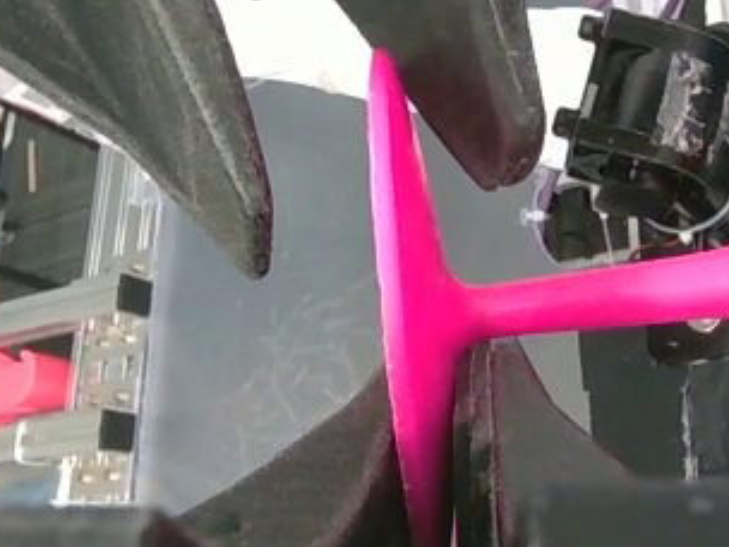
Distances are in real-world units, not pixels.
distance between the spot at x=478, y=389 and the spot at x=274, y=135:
65.5 cm
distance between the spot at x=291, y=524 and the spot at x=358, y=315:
57.7 cm
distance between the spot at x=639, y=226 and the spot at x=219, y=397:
34.2 cm
